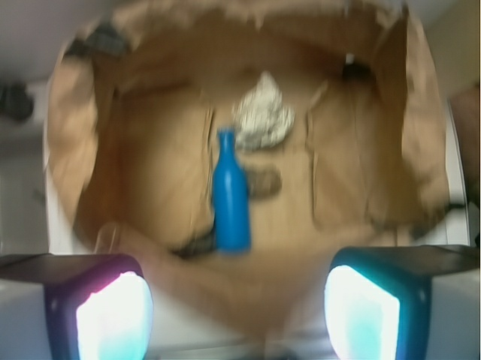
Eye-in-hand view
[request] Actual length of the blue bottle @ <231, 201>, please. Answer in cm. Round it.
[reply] Estimated 11 cm.
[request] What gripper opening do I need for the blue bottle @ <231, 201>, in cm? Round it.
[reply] My estimate is 3 cm.
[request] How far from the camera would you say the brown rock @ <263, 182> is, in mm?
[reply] 220 mm or so.
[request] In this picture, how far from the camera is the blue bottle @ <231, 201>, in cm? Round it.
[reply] About 22 cm.
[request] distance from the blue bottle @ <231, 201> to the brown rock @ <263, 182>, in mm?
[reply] That's roughly 33 mm.
